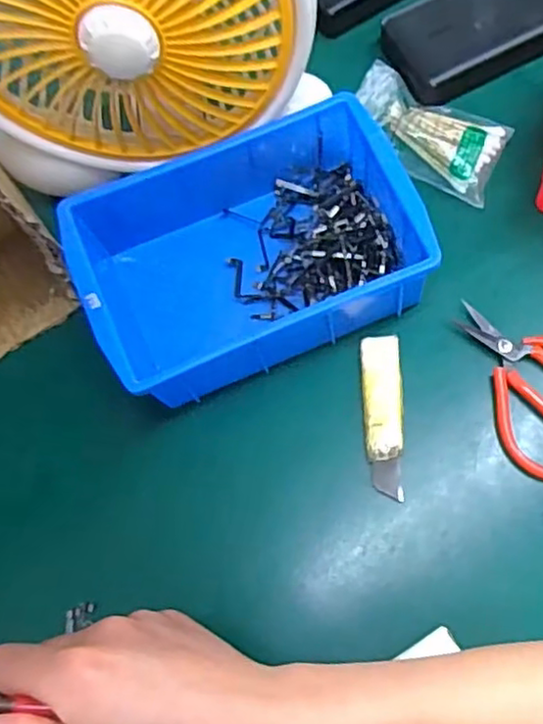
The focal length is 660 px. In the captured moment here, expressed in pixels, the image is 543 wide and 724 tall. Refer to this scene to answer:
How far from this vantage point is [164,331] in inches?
17.88

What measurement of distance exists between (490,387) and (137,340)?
9.09 inches

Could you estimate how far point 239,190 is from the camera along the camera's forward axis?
0.48 metres

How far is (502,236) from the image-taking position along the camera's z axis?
446 millimetres

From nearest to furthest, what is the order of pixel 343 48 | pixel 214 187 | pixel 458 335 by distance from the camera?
pixel 458 335 < pixel 214 187 < pixel 343 48

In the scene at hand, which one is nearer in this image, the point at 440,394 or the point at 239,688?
the point at 239,688

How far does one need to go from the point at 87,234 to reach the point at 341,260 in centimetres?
15.7

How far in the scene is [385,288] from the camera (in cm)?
39.3

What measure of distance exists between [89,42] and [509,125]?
27.9 centimetres

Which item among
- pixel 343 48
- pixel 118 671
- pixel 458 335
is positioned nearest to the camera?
pixel 118 671

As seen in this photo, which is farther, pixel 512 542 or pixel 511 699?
pixel 512 542

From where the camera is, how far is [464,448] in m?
0.40

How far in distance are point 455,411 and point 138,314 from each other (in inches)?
8.52

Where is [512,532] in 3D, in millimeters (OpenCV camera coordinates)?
(151, 107, 385)

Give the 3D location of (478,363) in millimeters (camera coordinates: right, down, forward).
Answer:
(137, 2, 416)

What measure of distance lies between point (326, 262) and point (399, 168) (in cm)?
7.5

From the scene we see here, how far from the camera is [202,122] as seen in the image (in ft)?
1.46

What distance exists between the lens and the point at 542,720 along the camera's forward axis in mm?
280

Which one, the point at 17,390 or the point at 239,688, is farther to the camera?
the point at 17,390

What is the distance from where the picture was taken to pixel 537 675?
0.29m

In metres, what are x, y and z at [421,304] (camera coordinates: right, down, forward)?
(0.104, -0.037, 0.437)

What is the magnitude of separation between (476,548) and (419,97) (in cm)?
32.8

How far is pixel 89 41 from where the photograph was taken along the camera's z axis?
1.232 feet
